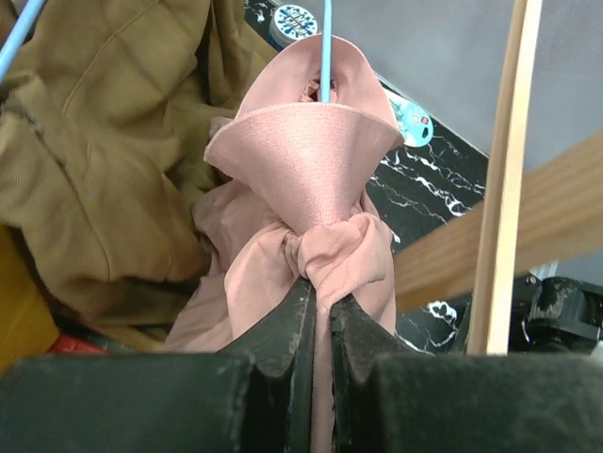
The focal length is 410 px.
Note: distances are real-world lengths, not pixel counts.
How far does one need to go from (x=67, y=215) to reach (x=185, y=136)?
289 millimetres

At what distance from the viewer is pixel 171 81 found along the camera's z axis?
0.982 ft

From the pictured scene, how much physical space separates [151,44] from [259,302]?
0.712 ft

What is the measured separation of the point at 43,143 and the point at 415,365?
159mm

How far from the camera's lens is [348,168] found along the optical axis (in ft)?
0.44

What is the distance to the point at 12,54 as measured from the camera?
0.449 feet

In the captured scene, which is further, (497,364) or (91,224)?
(91,224)

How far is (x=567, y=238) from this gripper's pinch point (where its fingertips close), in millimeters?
96

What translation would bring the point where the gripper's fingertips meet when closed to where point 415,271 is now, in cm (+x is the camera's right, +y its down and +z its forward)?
(6.8, 1.0, 11.6)

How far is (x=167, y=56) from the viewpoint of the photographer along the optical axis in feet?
0.94

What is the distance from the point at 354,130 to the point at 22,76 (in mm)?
120

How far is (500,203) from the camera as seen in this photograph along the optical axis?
0.14 m

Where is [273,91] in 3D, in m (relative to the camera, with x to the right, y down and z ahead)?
(-0.011, -0.054, 0.164)

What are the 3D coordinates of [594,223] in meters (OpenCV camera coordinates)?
(0.105, -0.001, 0.138)

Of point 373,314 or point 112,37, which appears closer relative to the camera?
point 373,314

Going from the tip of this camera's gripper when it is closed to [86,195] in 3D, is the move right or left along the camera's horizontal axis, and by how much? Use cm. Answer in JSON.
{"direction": "left", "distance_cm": 9.5}

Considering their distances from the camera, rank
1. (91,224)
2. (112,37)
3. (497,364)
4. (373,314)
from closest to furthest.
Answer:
(497,364), (373,314), (91,224), (112,37)

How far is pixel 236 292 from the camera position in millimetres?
137

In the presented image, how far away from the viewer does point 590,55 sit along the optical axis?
0.48m

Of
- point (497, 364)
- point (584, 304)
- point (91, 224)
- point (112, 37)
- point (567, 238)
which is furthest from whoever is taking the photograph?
point (584, 304)

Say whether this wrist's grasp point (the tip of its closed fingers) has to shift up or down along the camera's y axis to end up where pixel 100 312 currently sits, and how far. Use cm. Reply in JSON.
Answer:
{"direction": "down", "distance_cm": 5.0}

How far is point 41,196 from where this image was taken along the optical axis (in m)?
0.15

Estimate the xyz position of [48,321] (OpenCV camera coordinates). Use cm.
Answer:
(-19.1, 7.2, 31.7)

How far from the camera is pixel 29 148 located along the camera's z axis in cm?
14.2

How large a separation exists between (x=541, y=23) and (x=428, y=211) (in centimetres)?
27.3

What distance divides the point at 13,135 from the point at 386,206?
47.7 cm

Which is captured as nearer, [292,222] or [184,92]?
[292,222]
